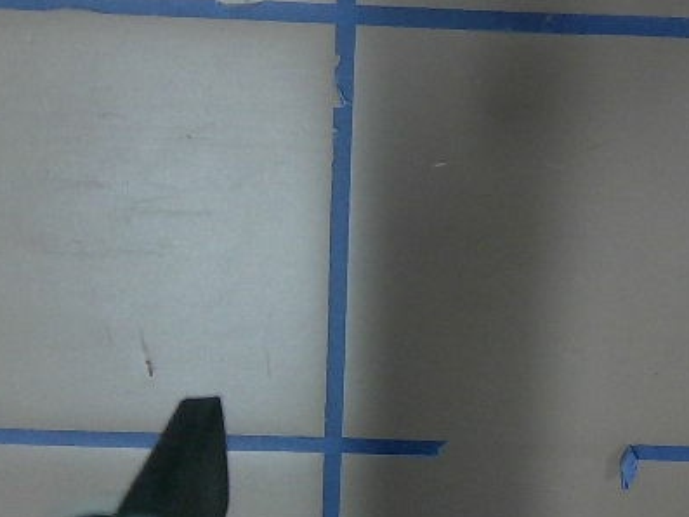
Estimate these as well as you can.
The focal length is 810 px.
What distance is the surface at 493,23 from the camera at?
39.3 cm.
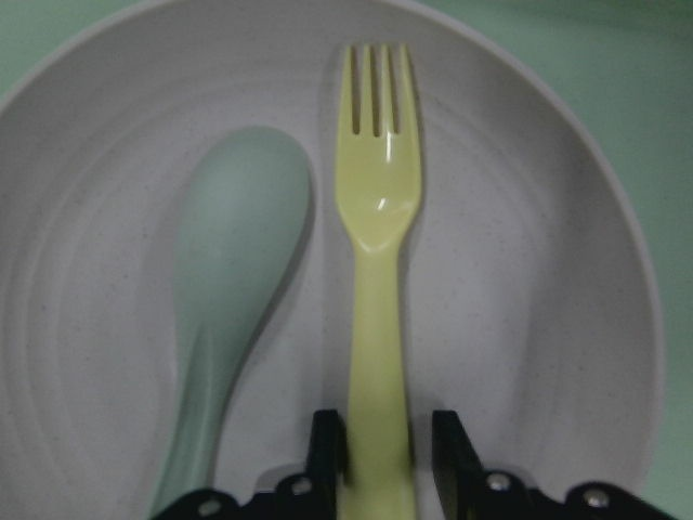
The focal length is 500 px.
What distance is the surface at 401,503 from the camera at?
14.5 cm.
